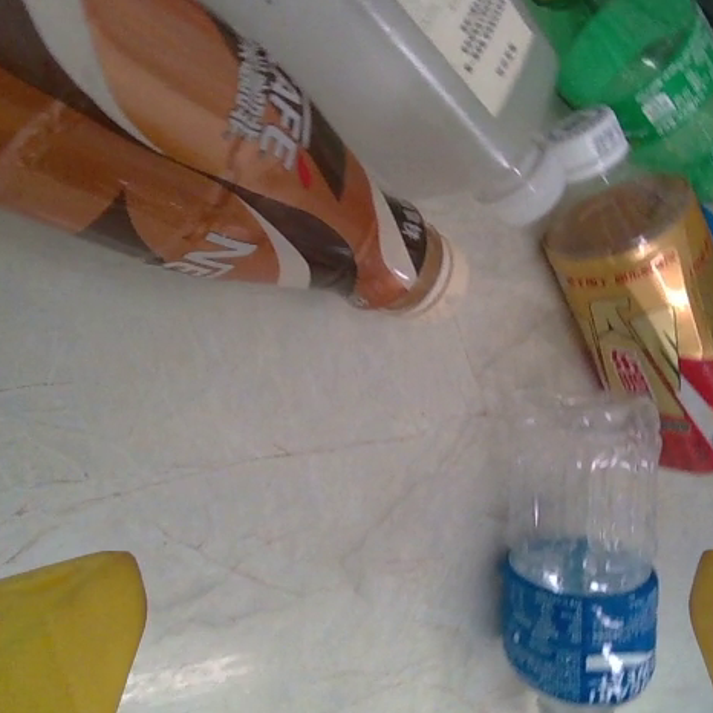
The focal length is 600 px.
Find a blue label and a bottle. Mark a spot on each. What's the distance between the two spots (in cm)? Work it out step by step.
Blue label: at (582, 649), depth ~ 23.0 cm
Bottle: at (579, 576), depth ~ 23.4 cm
Offset in the image plane ~ 2.7 cm
Depth offset = 23.4 - 23.0 = 0.4 cm
Total distance = sqrt(offset in the image plane**2 + depth offset**2) = sqrt(2.7**2 + 0.4**2) = 2.7 cm
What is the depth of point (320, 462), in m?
0.209
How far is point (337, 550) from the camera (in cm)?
21.6
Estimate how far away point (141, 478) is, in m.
0.170
